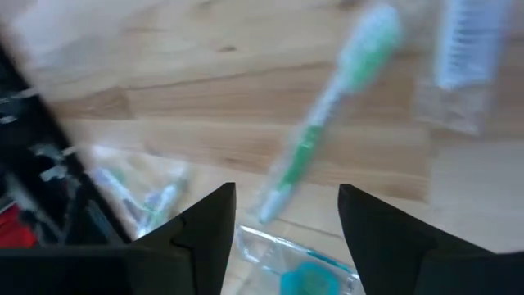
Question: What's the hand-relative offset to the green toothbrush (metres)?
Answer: 0.036 m to the right, then 0.059 m up, then 0.022 m forward

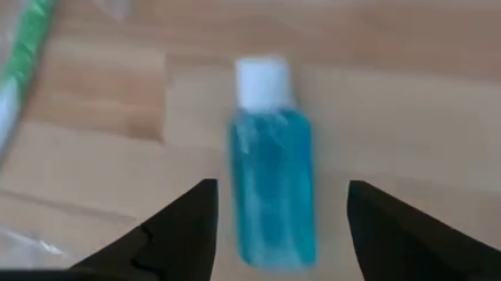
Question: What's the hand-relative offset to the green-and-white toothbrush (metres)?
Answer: 0.134 m to the left, then 0.007 m up, then 0.093 m forward

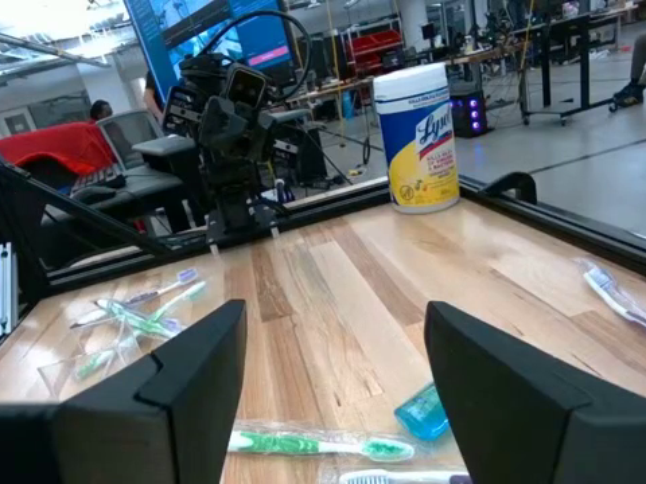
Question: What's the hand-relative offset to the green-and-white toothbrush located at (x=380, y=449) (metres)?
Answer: 0.047 m to the right, then 0.178 m down, then 0.131 m forward

